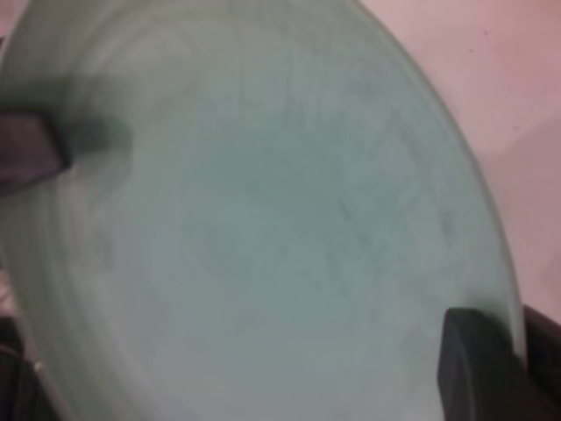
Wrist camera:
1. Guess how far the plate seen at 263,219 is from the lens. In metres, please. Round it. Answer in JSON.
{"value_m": 0.15}
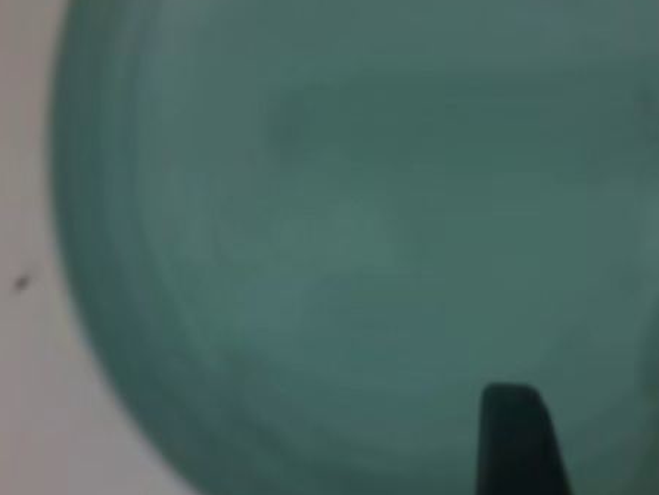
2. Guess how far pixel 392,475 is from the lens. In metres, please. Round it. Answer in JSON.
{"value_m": 0.22}
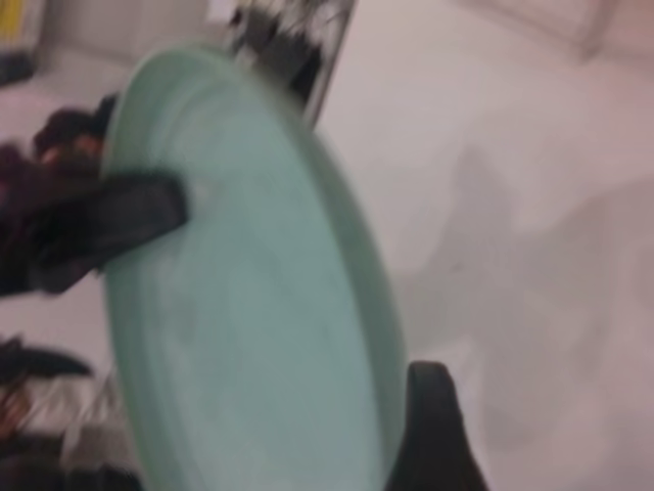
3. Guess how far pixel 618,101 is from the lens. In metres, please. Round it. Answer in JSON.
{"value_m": 0.32}
